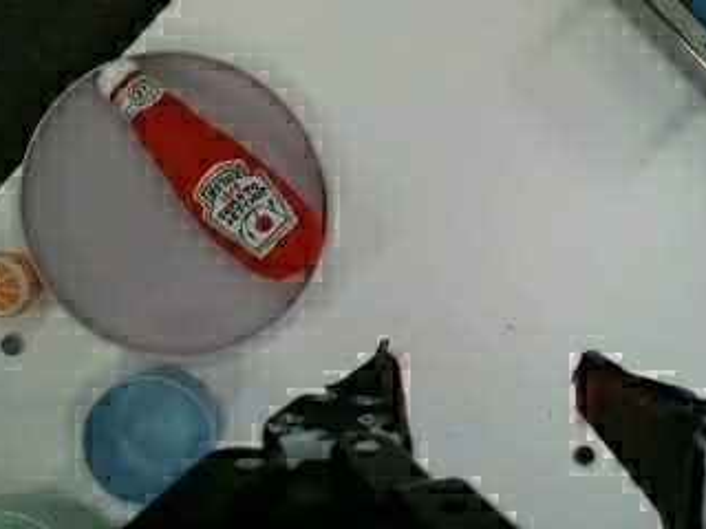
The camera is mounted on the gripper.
Operator: What's the camera depth reading for the ketchup bottle? Round it.
Robot: Its depth is about 52 cm.
